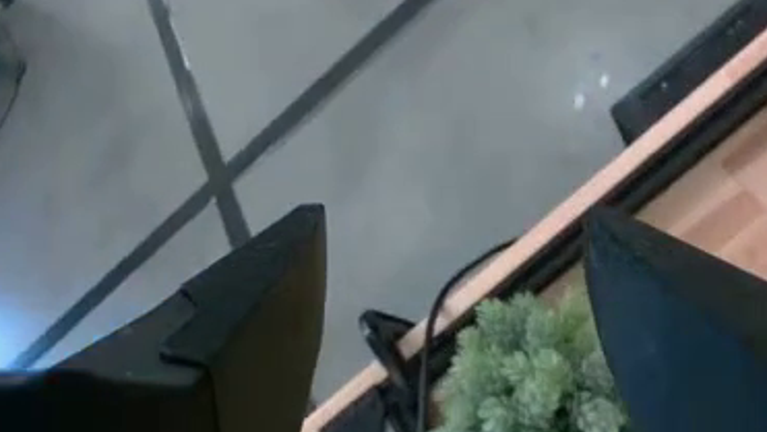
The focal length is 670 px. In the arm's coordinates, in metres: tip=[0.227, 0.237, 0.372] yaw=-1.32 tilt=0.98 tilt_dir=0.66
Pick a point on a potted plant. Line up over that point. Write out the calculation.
Potted plant: at (536, 422)
Where the gripper would land: (740, 421)
Gap right in the image ≈ -0.079 m
Gap up in the image ≈ -0.006 m
Image right, in the arm's axes = (cos(yaw), sin(yaw)) = (cos(-1.32), sin(-1.32)) = (0.248, -0.969)
Image up, in the arm's axes = (-sin(yaw), cos(yaw)) = (0.969, 0.248)
Move = gap right * image right + gap up * image up = -0.079 * (0.248, -0.969) + (-0.006) * (0.969, 0.248) = (-0.025, 0.075) m
New position = tip + move = (0.227, 0.237) + (-0.025, 0.075) = (0.202, 0.312) m
Distance to move = sqrt((-0.025)^2 + 0.075^2) = 0.079 m
Lined up to begin with (within 0.02 m)? 0.079 >= 0.02, so no
